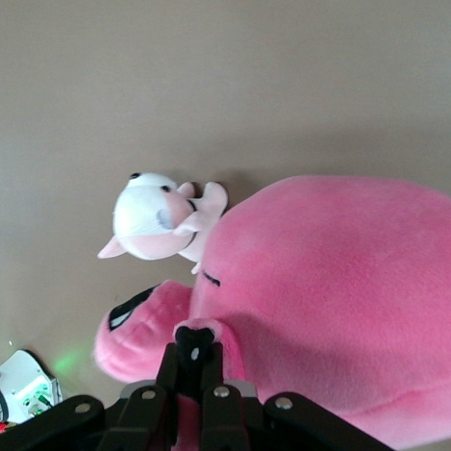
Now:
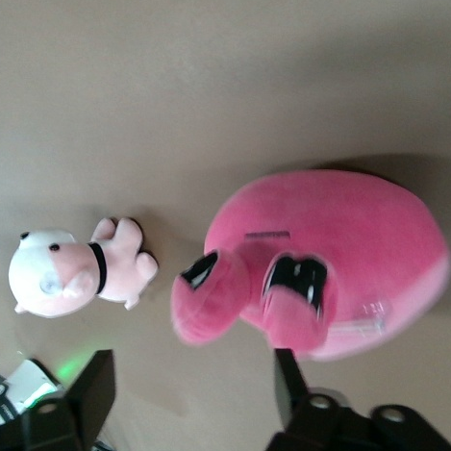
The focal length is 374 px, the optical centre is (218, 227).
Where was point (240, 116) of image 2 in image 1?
[368, 86]
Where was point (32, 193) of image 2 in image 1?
[96, 159]
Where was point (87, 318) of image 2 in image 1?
[122, 295]
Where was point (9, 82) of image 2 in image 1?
[108, 45]
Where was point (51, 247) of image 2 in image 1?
[163, 188]
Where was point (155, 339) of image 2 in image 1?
hidden
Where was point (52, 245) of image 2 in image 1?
[164, 187]
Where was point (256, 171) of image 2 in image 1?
[372, 136]
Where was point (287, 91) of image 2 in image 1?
[420, 65]
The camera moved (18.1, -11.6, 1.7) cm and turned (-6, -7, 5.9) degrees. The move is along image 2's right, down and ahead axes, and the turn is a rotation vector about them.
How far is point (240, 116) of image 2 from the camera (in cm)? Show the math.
Match in image 1: (368, 86)
Lens distortion: small
Without the rotation = (368, 86) rotated by (6, 7, -5.9) degrees = (414, 10)
Disparity in x = 414 - 240 = 174 px
Pixels from centre = 414 - 218 = 196 px
Depth = (focal length * move right - pixels from centre * move ahead) / disparity = (374 * 18.1 - 196 * 1.7) / 174 = (6769.4 - 333.2) / 174 = 6436.2 / 174 = 37.0 cm
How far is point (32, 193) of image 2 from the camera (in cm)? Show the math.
Match in image 1: (96, 159)
Lens distortion: small
Without the rotation = (96, 159) rotated by (6, 7, -5.9) degrees = (134, 131)
Disparity in x = 134 - 32 = 102 px
Pixels from centre = 134 - 218 = -84 px
Depth = (focal length * move right - pixels from centre * move ahead) / disparity = (374 * 18.1 - (-84) * 1.7) / 102 = (6769.4 - (-142.8)) / 102 = 6912.2 / 102 = 67.8 cm
